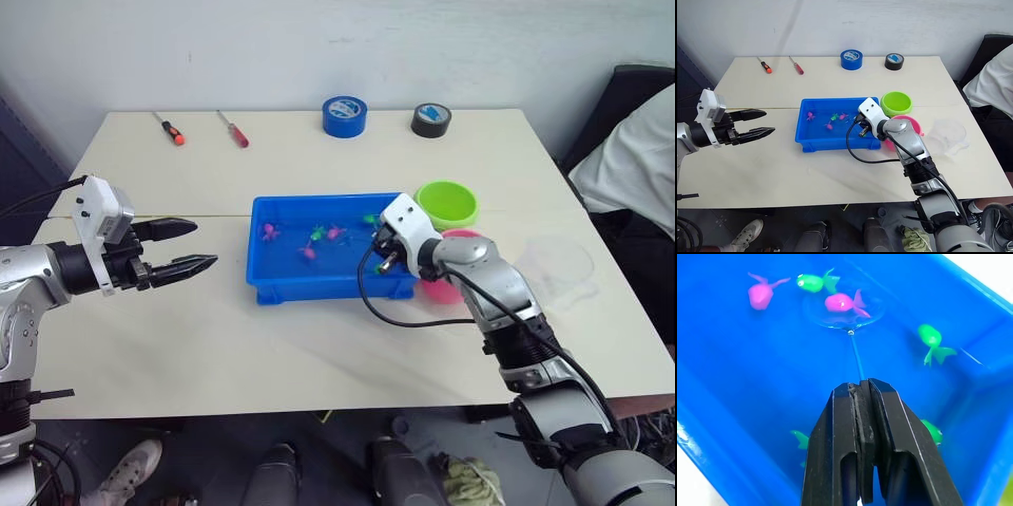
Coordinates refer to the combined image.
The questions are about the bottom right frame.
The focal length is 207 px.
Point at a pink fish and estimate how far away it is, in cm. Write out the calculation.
Position in the image: (842, 303)
Opposite edges: (828, 309), (864, 303)
Size in the image = √((864 − 828)² + (309 − 303)²) = 36 px
Real size ≈ 3.4 cm
Distance = focal length × real size ÷ size in the image = 207 × 3.4 ÷ 36 = 19.5 cm
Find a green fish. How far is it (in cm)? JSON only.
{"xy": [812, 281], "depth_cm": 18.6}
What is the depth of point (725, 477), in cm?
8.9
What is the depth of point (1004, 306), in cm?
15.0
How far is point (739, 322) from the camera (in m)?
0.17
